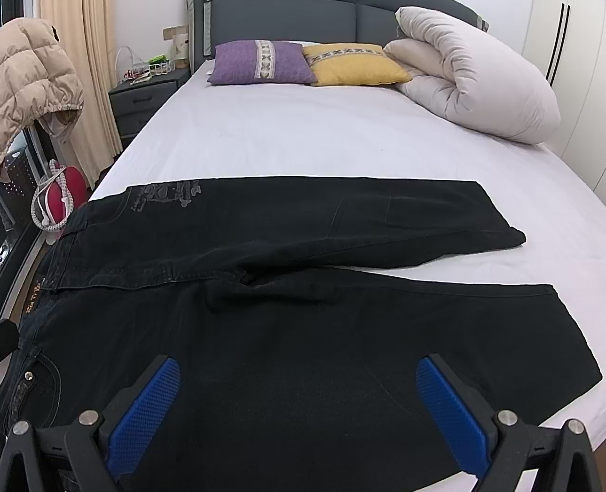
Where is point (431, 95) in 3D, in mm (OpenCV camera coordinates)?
(511, -608, 967)

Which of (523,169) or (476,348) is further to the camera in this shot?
(523,169)

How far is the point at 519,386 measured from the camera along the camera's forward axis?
245 mm

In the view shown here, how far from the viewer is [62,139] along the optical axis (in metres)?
0.916

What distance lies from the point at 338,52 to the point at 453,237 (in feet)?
3.777

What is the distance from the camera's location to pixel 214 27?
140.5 centimetres

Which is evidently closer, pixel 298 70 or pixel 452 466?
pixel 452 466

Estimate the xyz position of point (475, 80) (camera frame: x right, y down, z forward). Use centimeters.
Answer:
(59.2, -58.3, 75.3)

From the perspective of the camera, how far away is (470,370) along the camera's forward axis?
0.266m

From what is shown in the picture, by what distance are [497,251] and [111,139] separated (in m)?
1.956

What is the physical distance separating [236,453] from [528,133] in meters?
1.326

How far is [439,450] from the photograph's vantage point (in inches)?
7.86

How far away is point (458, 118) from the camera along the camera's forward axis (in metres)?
0.876

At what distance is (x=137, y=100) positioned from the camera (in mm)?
1413

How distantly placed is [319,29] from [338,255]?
1831 mm

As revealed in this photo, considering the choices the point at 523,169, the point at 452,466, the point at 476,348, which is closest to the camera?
the point at 452,466

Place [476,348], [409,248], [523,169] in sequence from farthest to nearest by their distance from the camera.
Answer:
1. [523,169]
2. [409,248]
3. [476,348]

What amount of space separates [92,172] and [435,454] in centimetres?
179.2

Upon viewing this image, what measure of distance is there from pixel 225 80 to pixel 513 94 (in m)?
1.111

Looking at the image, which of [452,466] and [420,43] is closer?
[452,466]

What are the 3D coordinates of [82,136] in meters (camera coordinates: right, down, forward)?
(-1.146, -0.605, 1.120)

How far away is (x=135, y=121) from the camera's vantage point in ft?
4.942

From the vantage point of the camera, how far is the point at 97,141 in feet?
4.189
